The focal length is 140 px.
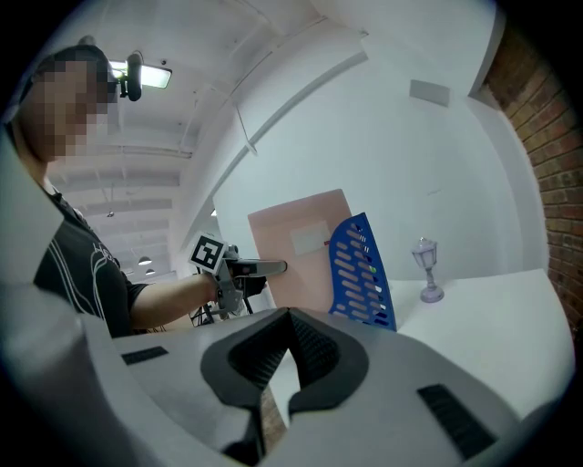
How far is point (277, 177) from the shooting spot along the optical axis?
1.002 meters

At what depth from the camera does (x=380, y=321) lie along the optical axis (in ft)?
0.831

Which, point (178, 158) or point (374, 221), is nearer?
point (374, 221)

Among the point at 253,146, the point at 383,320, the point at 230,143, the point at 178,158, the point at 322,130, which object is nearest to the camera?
the point at 383,320

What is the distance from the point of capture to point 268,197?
108.2cm

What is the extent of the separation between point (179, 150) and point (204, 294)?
2.702 m

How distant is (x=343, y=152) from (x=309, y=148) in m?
0.241

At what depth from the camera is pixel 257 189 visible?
1.141m

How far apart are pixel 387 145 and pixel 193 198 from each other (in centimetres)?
260.5

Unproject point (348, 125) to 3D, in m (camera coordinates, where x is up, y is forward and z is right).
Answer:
(0.644, 0.659, 0.334)

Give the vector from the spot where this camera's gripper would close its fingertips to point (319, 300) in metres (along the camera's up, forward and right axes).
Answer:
(-0.090, 0.168, 0.065)

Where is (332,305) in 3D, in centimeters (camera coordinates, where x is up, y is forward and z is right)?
(-14.5, 25.5, 8.3)

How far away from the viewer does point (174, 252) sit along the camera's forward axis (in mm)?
3634

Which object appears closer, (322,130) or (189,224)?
(322,130)

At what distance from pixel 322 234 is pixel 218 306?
261mm

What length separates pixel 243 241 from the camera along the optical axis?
53.01 inches

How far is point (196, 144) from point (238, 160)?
58.68 inches

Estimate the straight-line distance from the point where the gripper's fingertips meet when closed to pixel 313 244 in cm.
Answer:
18.7

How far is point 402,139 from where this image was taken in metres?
0.514

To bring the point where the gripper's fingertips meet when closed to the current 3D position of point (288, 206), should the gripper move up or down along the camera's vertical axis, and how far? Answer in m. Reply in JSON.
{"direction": "up", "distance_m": 0.111}

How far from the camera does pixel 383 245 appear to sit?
2.163ft

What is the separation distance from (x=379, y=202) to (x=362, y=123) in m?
0.469

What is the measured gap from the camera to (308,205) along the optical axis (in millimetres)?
292

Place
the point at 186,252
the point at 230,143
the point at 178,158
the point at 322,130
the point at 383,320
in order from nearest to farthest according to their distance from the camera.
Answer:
1. the point at 383,320
2. the point at 322,130
3. the point at 230,143
4. the point at 178,158
5. the point at 186,252

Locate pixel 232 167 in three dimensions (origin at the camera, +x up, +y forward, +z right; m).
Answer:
(0.705, 1.310, -0.631)

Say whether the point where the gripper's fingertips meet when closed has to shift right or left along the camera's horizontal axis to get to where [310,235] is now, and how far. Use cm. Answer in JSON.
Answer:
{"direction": "right", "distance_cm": 4.4}
